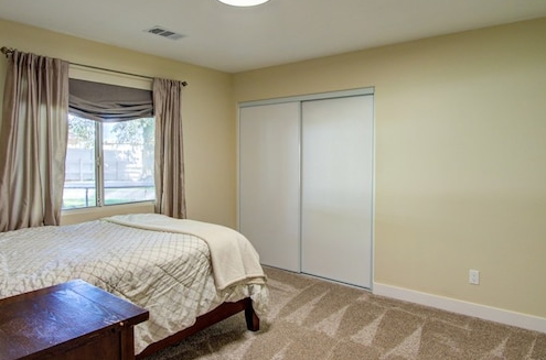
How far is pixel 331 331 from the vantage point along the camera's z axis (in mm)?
2760

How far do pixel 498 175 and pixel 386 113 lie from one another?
1055mm

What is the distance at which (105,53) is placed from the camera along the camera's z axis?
3290 mm

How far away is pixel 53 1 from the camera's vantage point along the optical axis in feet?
7.71

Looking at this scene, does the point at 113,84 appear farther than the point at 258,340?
Yes

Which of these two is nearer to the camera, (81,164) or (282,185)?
(81,164)

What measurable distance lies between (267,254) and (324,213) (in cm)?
99

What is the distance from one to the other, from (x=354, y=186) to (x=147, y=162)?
2181mm

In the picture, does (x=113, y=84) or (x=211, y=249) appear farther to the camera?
(x=113, y=84)

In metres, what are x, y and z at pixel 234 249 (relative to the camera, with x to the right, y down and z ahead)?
(-0.28, 0.50, 2.60)

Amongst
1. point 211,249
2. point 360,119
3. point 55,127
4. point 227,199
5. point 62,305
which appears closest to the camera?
point 62,305

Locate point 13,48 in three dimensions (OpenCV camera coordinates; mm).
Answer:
(-2025, -1026, 2706)

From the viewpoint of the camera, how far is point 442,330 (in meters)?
2.80

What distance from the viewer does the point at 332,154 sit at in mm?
3837

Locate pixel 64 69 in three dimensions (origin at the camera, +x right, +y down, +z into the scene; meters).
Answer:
(-1.76, -0.93, 2.94)

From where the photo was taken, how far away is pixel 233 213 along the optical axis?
15.5 feet

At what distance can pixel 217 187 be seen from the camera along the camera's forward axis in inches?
177

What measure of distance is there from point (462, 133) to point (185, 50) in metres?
2.66

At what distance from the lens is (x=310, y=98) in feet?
13.0

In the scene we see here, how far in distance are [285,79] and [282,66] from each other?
161mm

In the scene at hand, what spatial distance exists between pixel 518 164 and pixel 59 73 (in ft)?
12.3

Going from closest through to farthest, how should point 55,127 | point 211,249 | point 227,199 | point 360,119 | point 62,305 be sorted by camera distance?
point 62,305
point 211,249
point 55,127
point 360,119
point 227,199

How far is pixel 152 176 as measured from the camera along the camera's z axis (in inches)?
150
